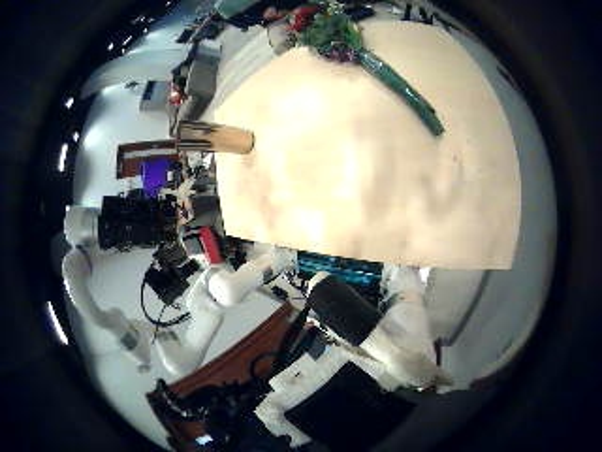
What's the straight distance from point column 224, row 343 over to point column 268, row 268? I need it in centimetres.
The distance is about 127.3 centimetres.

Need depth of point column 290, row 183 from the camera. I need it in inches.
Looks like 17.8 inches.

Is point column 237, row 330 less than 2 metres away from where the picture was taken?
Yes

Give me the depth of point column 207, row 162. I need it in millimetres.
Looks like 1834 millimetres.

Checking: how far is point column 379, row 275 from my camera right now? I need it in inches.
Close to 15.1 inches.

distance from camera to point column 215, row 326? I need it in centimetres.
The depth is 32.3 centimetres.

